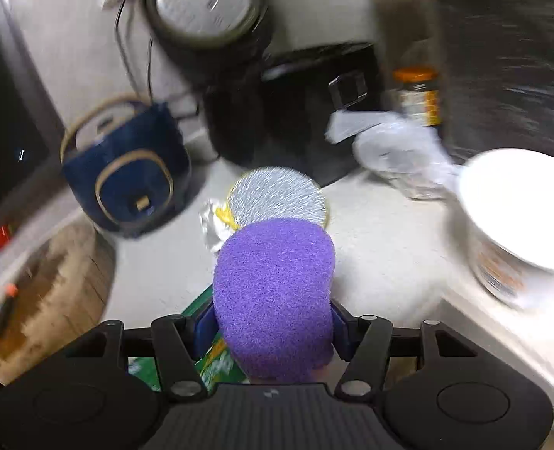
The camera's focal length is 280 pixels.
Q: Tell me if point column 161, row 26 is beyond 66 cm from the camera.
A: No
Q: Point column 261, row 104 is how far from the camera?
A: About 32.4 cm
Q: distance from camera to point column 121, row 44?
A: About 45.2 cm
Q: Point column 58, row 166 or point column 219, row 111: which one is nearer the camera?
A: Point column 219, row 111
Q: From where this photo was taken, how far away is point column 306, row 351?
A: About 10.4 cm
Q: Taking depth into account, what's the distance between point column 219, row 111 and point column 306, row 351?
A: About 35.5 cm
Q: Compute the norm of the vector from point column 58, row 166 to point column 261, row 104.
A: About 56.5 cm
